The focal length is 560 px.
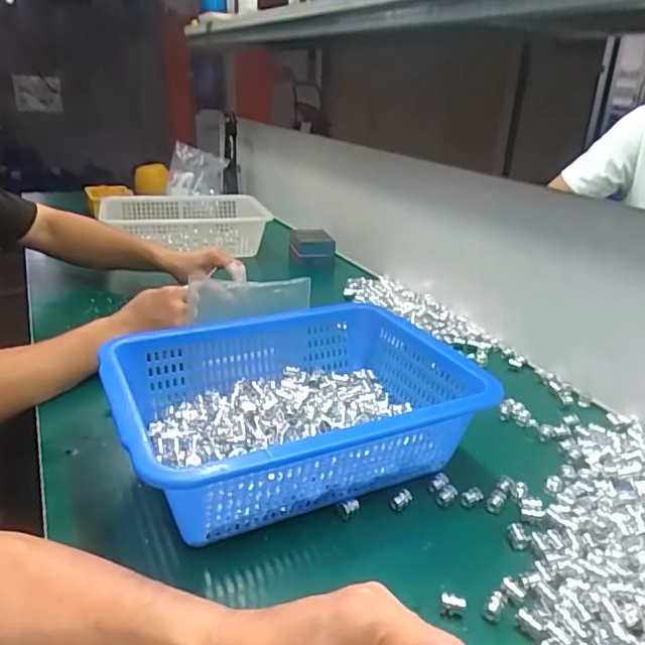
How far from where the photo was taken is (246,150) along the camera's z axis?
1280 millimetres

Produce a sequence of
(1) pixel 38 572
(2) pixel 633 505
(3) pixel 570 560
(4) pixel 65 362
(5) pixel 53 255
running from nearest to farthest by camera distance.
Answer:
1. (1) pixel 38 572
2. (3) pixel 570 560
3. (2) pixel 633 505
4. (4) pixel 65 362
5. (5) pixel 53 255

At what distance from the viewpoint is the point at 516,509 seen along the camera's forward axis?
1.539ft

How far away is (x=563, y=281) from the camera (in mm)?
928

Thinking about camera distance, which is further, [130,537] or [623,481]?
[623,481]

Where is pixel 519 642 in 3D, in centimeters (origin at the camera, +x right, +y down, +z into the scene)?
(12.5, 20.3, 35.7)

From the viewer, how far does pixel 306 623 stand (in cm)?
27.3

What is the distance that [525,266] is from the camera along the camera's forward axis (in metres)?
0.987

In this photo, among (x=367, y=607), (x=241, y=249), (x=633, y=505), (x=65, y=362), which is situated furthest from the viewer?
(x=241, y=249)

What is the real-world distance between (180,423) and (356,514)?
177 mm

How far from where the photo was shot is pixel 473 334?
0.782m

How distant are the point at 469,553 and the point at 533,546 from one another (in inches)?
1.94

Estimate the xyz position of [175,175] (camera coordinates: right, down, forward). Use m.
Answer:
(-0.351, -0.351, 1.348)

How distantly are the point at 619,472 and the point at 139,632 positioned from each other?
0.414 metres

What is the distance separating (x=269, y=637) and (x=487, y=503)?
25.5 centimetres

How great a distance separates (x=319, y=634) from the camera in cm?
26.4

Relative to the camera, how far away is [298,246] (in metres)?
1.027

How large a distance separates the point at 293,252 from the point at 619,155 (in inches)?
28.67

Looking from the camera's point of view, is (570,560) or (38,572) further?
(570,560)

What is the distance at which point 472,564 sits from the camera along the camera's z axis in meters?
0.415

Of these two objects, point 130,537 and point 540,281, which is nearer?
point 130,537

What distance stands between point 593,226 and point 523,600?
0.667 meters

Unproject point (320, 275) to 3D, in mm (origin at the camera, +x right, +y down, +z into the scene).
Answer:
(-3, -89, 1064)
